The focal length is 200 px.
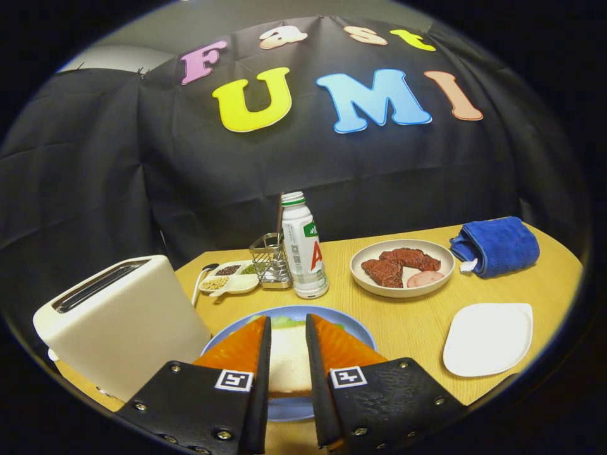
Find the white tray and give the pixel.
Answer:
(487, 338)

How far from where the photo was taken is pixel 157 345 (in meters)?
0.129

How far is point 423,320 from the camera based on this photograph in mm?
222

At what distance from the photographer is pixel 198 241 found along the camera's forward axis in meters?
0.741

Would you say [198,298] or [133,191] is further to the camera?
[133,191]

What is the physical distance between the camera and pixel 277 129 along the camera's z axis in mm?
599

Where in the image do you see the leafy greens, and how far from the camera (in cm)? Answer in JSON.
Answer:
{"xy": [288, 320], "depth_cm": 25.6}

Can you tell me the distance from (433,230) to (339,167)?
37.1cm

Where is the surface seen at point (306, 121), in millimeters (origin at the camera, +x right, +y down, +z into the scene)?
(18, -402, 583)

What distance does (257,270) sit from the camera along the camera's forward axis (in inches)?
15.46

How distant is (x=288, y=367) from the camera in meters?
0.165

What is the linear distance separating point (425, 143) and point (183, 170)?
878 millimetres

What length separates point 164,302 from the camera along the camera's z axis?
0.169m

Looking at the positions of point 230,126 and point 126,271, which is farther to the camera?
point 230,126

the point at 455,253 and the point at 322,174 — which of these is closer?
the point at 455,253

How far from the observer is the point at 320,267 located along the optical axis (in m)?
0.341

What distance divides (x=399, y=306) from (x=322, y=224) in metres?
0.430

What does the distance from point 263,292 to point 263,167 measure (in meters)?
0.455

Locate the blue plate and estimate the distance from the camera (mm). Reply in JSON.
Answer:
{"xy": [361, 334], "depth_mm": 200}

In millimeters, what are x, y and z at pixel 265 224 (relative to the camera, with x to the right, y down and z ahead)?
(-130, -11, 685)

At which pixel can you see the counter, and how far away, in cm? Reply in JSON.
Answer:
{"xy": [409, 316], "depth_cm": 23.8}
